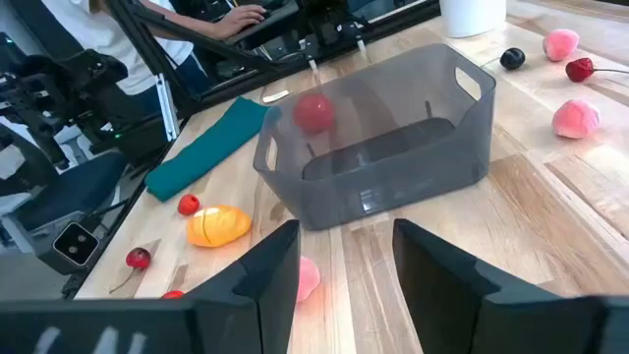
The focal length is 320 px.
Q1. To slide the small red cherry located at (139, 257) until it touches the red ball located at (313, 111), which way, left or right, must the small red cherry located at (139, 257) be pushed as seen in the image?
A1. right

Q2. What sign is the pink ball-shaped toy fruit located at (575, 119)'s horizontal offset from centre if leftward counts as positive, negative or positive?
A2. negative

Q3. To grab the pink ball-shaped toy fruit located at (575, 119) from the side while staying clear of the red ball, approach from its left or right side, camera's view?
A3. right

Q4. Treating the image as a 2D array with row 0 at the bottom, is the red ball in a lower-numbered row than the small red cherry located at (139, 257)?
A4. no

